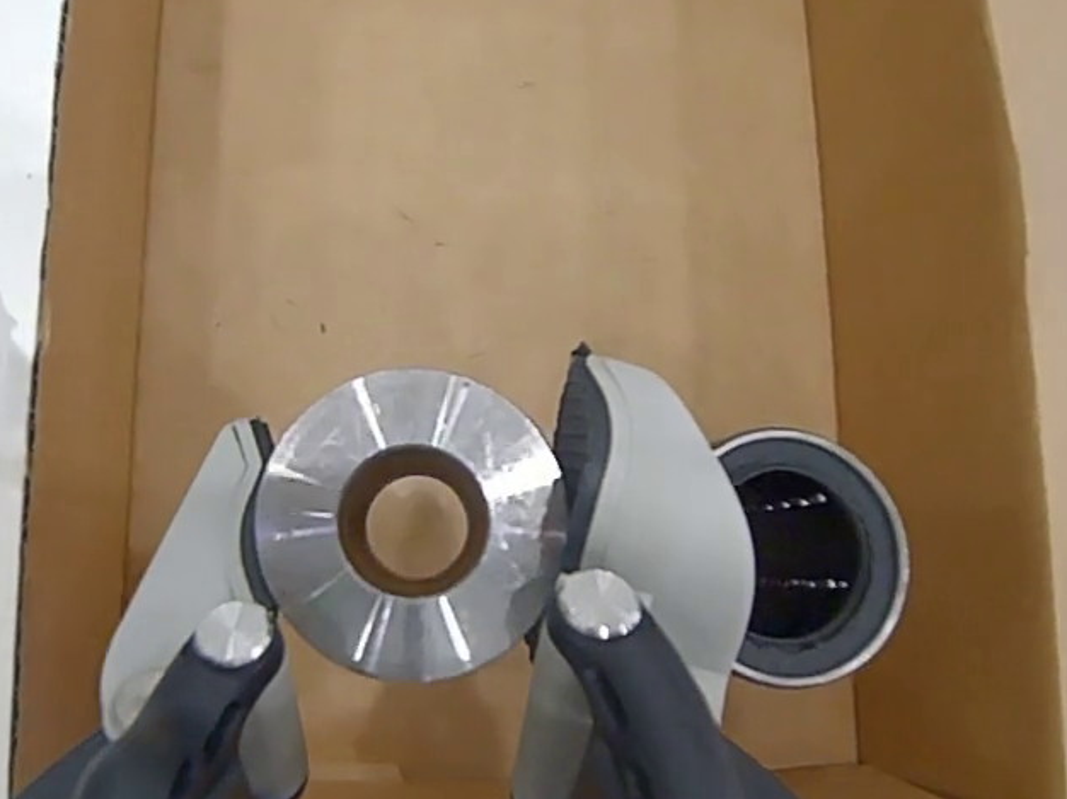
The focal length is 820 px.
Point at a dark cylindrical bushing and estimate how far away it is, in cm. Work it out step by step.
Location: (807, 578)
Opposite edges: (804, 433), (828, 681)
Apparent size = sqrt((828 - 804)^2 + (681 - 433)^2) = 249 px
Actual size ≈ 4.9 cm
Depth = focal length * actual size / apparent size = 820 * 4.9 / 249 = 16.1 cm
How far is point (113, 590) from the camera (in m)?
0.201
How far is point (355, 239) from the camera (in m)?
0.231
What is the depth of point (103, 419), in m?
0.193
